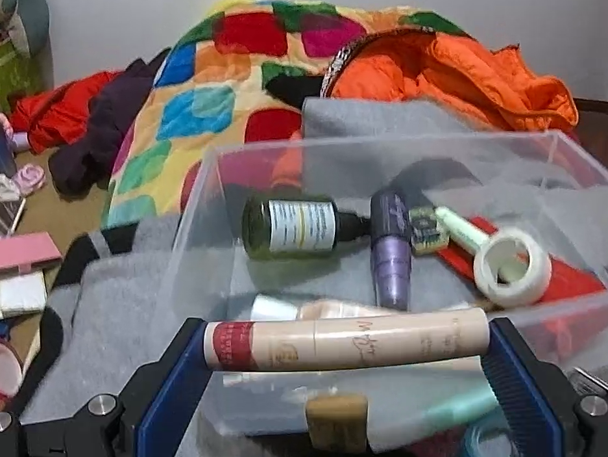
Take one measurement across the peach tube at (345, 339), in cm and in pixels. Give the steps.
Actual span ≈ 1.5 cm
Endpoints: (345, 317), (347, 369)
Span in pixels = √((347 − 345)² + (369 − 317)²) = 52 px
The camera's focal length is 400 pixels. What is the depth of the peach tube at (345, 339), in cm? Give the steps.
Distance = focal length × actual span / span in pixels = 400 × 1.5 / 52 = 11.5 cm
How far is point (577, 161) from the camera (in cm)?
25.2
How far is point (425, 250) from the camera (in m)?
0.27
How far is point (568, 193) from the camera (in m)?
0.27
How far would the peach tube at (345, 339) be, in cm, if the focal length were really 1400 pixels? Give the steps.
Distance = focal length × actual span / span in pixels = 1400 × 1.5 / 52 = 40.4 cm
